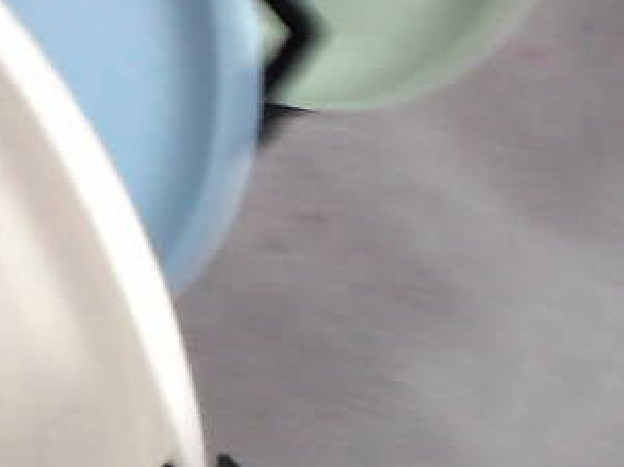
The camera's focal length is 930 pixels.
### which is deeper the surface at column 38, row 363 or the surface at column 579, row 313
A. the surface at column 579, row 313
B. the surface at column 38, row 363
A. the surface at column 579, row 313

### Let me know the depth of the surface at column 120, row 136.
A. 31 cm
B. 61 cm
A. 31 cm

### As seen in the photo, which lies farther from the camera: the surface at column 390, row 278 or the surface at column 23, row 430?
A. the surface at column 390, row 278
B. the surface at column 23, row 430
A. the surface at column 390, row 278

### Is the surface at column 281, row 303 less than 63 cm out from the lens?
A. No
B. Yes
B. Yes

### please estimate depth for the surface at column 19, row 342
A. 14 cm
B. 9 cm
A. 14 cm

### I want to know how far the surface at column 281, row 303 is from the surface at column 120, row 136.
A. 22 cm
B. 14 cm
B. 14 cm

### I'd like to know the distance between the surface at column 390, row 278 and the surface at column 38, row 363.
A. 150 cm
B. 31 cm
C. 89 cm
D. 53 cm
B. 31 cm

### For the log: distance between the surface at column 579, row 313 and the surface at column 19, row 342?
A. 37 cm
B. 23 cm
A. 37 cm

